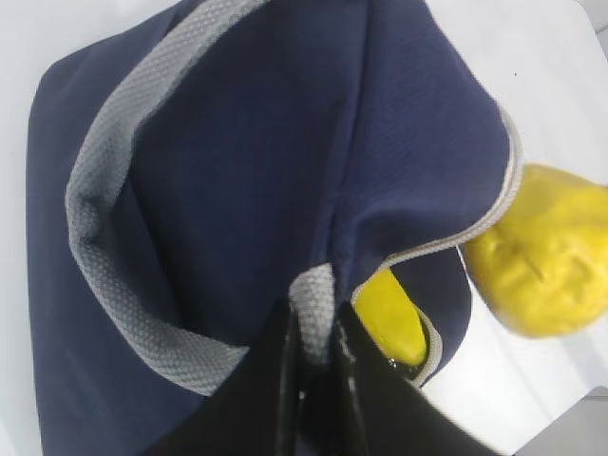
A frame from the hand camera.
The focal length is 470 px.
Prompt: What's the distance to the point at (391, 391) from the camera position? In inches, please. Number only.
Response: 3.0

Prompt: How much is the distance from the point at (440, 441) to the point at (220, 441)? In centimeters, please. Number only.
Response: 2.9

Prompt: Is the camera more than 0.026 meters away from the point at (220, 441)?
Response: yes

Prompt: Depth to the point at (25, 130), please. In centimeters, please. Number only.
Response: 31.4

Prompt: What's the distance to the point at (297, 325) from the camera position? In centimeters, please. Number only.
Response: 10.1

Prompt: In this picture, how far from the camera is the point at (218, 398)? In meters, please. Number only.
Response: 0.076

